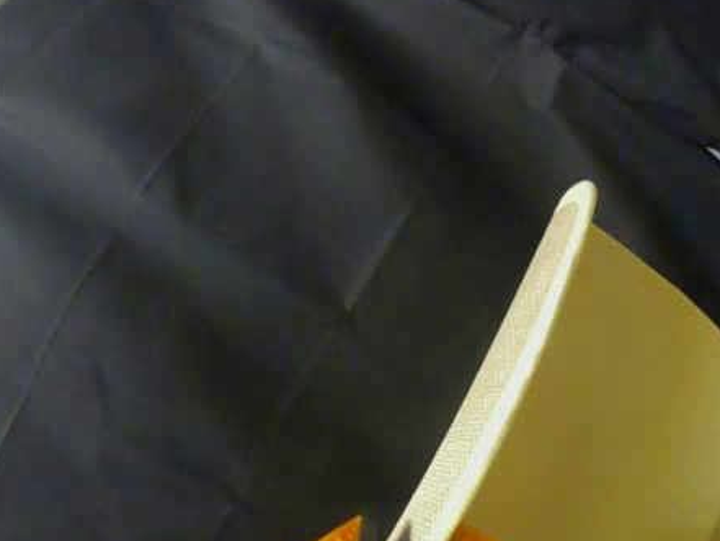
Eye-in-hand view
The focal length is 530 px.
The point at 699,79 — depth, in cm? Approximately 68.1 cm.
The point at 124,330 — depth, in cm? Approximately 71.5 cm.
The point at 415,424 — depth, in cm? Approximately 76.0 cm.
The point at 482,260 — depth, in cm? Approximately 80.1 cm.
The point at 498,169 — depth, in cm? Approximately 82.7 cm.
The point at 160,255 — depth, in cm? Approximately 73.8 cm.
